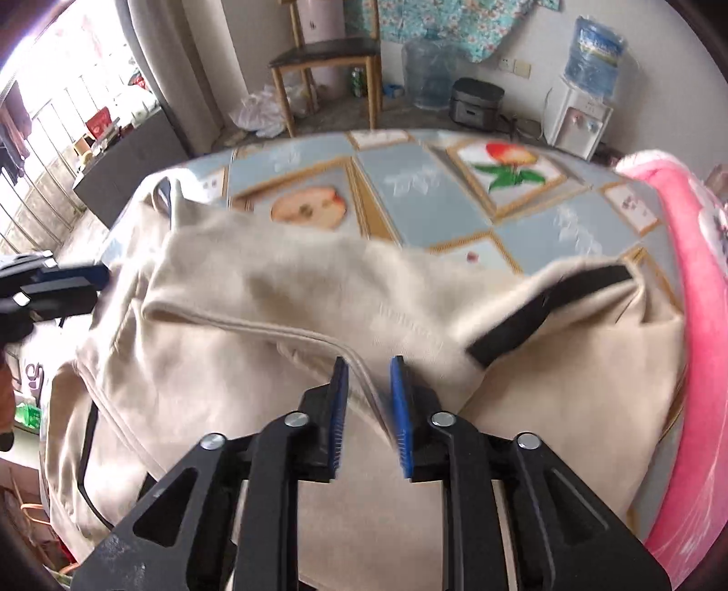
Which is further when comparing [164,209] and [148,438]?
[164,209]

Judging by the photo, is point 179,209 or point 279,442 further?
point 179,209

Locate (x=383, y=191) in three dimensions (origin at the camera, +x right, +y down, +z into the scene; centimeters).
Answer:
(1.1, -9.1, 22.7)

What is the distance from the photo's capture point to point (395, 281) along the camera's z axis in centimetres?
14.3

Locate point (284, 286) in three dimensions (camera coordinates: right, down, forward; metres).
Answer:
(-0.045, -0.007, 0.142)

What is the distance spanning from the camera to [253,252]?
0.511 feet

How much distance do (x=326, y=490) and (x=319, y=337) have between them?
7.7 centimetres

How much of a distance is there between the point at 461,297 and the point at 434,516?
0.111 metres

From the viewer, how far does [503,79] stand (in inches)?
39.53

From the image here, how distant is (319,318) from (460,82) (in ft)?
4.797

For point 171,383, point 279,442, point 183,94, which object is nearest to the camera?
point 279,442

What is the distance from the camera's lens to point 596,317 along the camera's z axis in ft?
0.423

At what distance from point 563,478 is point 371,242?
0.144 m

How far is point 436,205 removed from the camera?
0.215 meters

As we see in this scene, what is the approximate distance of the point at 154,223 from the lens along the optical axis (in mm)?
210

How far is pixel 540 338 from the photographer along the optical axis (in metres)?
0.134

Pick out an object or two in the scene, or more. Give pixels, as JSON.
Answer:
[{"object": "pink garment", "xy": [692, 318]}]

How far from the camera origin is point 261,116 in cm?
106.9
